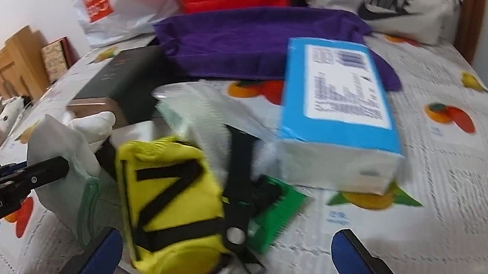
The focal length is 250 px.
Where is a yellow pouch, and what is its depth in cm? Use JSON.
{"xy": [170, 191], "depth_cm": 16.8}
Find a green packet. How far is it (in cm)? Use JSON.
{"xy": [265, 227], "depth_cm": 16.9}
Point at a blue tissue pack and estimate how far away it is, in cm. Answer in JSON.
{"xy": [338, 135], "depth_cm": 15.0}
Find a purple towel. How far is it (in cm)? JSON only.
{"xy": [245, 43], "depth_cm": 36.9}
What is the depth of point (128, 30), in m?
0.46
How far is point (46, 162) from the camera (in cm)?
16.1
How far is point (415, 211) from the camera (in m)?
0.16
